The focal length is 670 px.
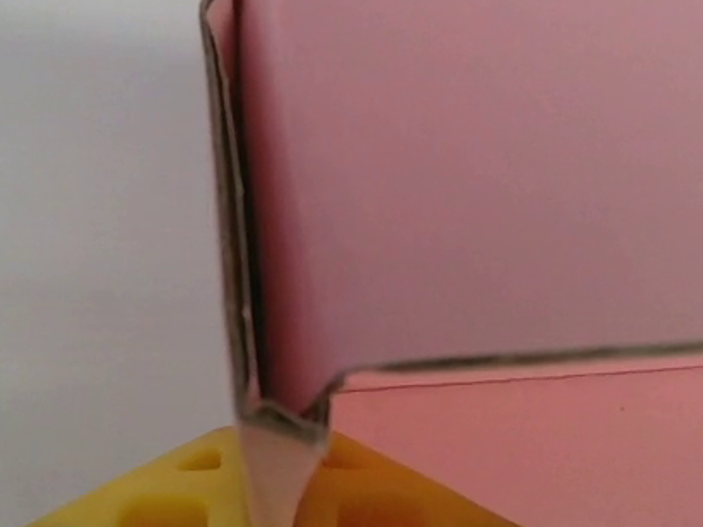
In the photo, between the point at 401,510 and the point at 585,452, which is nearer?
the point at 401,510

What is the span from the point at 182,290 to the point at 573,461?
0.18 m

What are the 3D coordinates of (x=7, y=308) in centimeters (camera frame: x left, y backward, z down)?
(12.1, -22.4, 1.6)

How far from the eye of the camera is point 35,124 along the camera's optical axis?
0.26 metres

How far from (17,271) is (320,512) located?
0.20m

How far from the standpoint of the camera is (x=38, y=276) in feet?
0.77

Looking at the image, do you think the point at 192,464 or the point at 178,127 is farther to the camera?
the point at 178,127

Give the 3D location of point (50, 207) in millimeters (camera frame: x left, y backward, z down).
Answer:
(116, -246, -21)

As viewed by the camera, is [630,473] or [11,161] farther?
[11,161]

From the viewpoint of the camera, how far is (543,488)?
0.11 meters

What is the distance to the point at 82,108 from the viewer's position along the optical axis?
10.58 inches

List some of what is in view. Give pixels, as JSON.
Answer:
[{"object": "paper box", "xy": [500, 170]}]

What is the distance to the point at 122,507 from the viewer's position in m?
0.07

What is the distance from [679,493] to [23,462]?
0.18 m

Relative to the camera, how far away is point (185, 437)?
0.780ft

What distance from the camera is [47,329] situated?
228mm

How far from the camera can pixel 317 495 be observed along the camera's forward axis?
0.07 metres

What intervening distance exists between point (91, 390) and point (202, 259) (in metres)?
0.07
